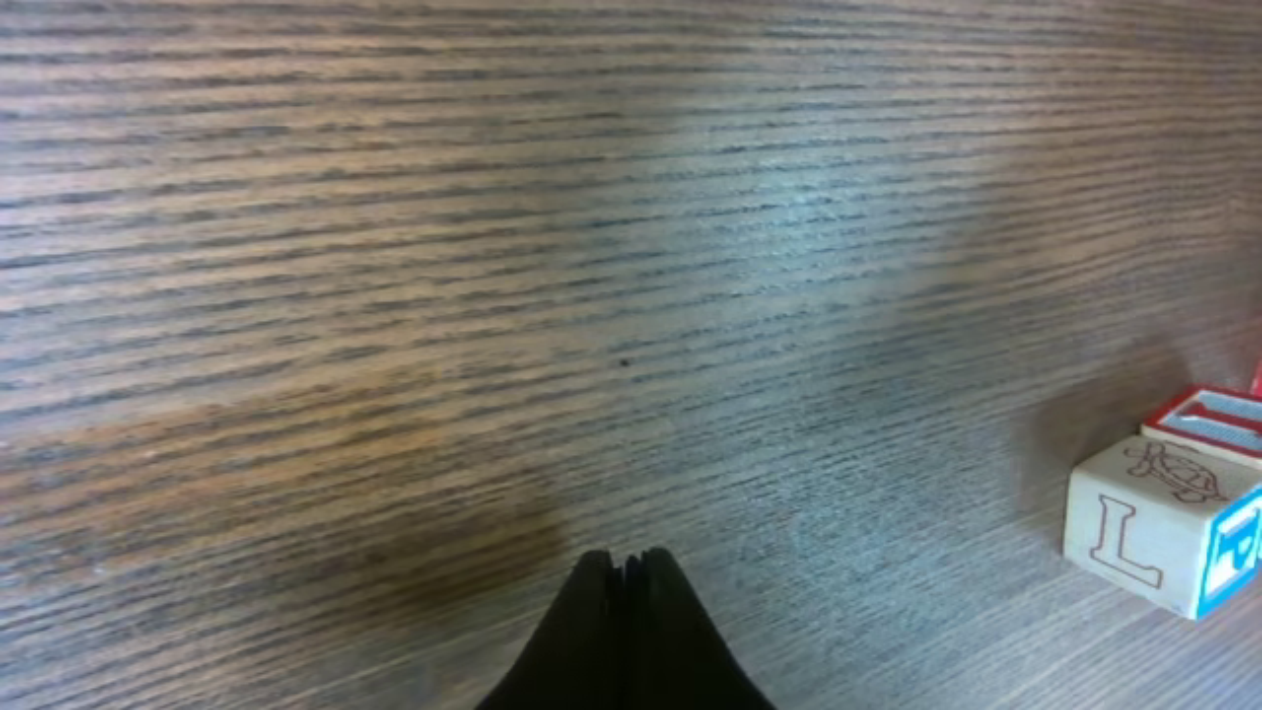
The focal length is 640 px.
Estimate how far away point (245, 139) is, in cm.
7.2
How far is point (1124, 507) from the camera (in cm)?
15.8
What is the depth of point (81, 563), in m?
0.075
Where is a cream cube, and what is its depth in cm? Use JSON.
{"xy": [1164, 519], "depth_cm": 15.0}
